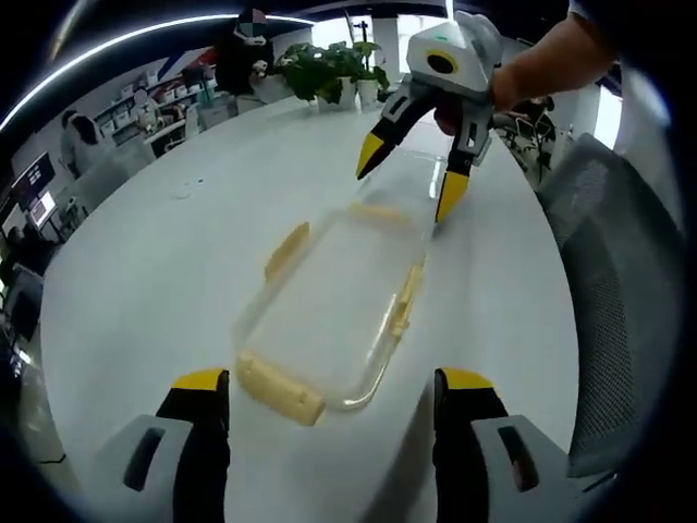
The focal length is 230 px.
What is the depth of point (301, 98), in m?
0.668
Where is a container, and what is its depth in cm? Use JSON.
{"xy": [318, 337], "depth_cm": 15.8}
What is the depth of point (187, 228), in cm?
26.6
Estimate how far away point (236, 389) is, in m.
0.132
